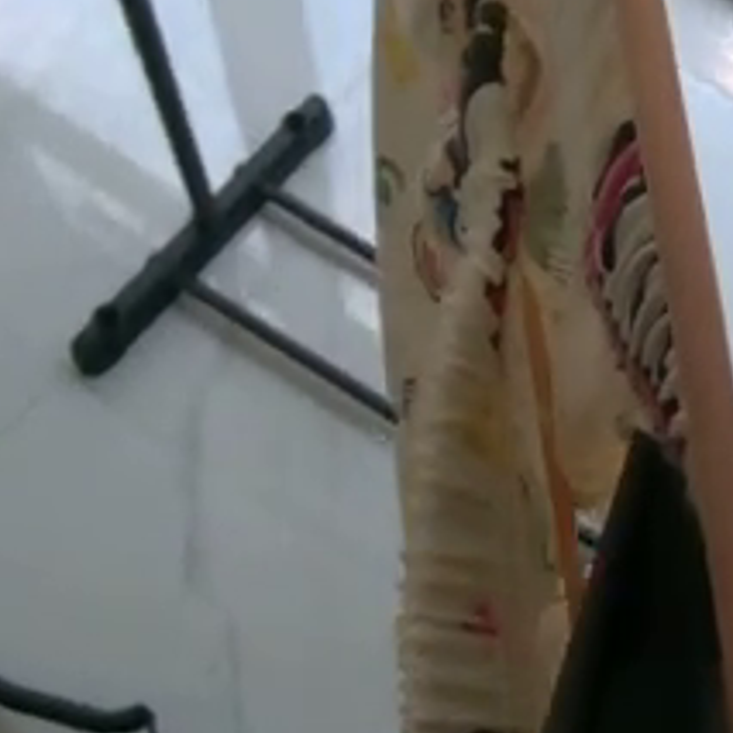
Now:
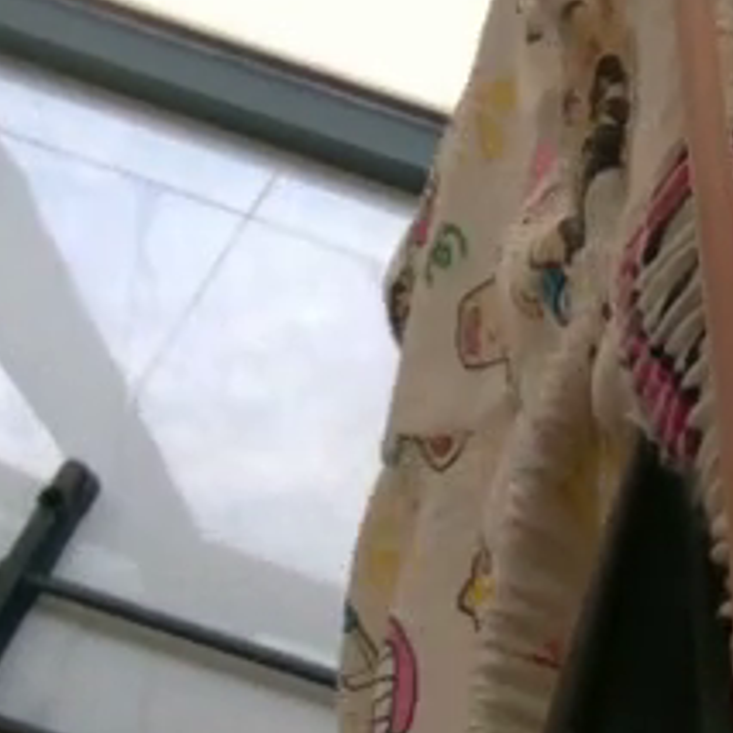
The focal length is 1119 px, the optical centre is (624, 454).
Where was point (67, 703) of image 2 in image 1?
[273, 297]
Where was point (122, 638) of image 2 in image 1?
[330, 256]
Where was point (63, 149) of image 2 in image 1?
out of view
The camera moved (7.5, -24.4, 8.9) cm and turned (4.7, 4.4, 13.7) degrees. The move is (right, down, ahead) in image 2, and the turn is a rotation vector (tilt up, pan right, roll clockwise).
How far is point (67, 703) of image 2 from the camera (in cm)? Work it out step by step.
Same point in image 1: (273, 297)
Lens distortion: small
With the camera's turn undone = (273, 297) rotated by (-4.7, -4.4, -13.7) degrees = (162, 486)
Shift in y = 486 - 703 = -217 px
Pixels from centre = 486 - 454 = 32 px
Depth = (focal length × move down - pixels from centre × move ahead) / shift = (1119 × (-24.4) - 32 × 8.9) / (-217) = (-27303.6 - 284.8) / (-217) = -27588.4 / (-217) = 127.1 cm
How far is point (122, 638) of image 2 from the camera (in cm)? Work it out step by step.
Same point in image 1: (330, 256)
Lens distortion: small
With the camera's turn undone = (330, 256) rotated by (-4.7, -4.4, -13.7) degrees = (211, 431)
Shift in y = 431 - 638 = -207 px
Pixels from centre = 431 - 454 = -23 px
Depth = (focal length × move down - pixels from centre × move ahead) / shift = (1119 × (-24.4) - (-23) × 8.9) / (-207) = (-27303.6 - (-204.7)) / (-207) = -27098.9 / (-207) = 130.9 cm
